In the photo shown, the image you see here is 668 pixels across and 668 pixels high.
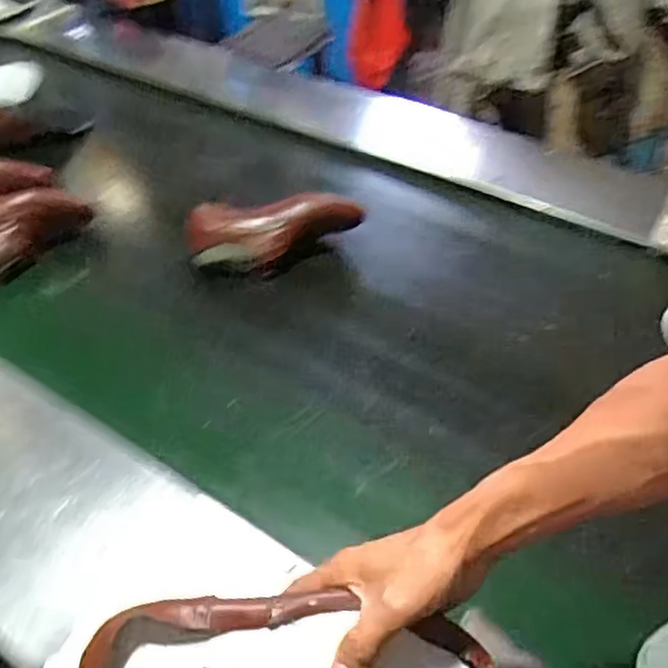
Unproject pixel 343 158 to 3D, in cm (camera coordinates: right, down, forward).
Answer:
(1.9, -35.1, 129.5)

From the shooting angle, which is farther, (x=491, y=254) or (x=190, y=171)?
(x=190, y=171)

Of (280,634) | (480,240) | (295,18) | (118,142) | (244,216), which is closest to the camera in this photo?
(280,634)

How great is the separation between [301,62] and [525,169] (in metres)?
1.048

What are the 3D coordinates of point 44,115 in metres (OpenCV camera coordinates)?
(-0.626, -0.472, 1.400)

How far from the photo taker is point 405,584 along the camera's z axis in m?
0.445

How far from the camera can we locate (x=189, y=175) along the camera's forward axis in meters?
1.300

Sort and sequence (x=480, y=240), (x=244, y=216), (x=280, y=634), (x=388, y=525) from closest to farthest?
(x=280, y=634) → (x=388, y=525) → (x=244, y=216) → (x=480, y=240)

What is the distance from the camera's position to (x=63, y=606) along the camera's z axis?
0.651m

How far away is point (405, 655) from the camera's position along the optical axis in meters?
0.465

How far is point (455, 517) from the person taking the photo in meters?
0.472

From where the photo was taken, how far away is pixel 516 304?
1050mm

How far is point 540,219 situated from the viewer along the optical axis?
3.791 ft

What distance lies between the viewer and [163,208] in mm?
1362

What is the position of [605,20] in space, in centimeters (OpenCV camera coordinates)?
(57.9, -67.0, 136.9)

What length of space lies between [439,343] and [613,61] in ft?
2.609

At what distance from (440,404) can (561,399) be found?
163mm

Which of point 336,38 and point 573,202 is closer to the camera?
point 573,202

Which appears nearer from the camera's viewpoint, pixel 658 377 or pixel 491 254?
pixel 658 377

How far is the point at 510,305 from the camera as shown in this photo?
3.448 feet

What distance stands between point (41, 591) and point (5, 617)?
0.121 ft

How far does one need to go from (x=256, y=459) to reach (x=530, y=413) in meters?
0.362

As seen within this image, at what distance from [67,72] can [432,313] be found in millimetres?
1031
